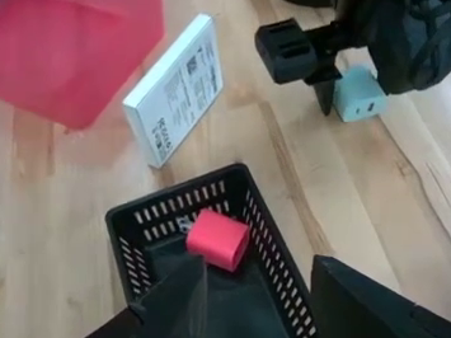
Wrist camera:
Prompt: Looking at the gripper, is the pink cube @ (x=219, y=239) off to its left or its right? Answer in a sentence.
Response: The answer is left.

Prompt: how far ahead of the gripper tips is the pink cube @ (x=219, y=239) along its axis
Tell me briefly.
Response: The pink cube @ (x=219, y=239): 19.2 centimeters.

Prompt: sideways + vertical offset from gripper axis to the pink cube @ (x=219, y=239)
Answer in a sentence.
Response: Move 1.7 centimeters left and 8.0 centimeters down.

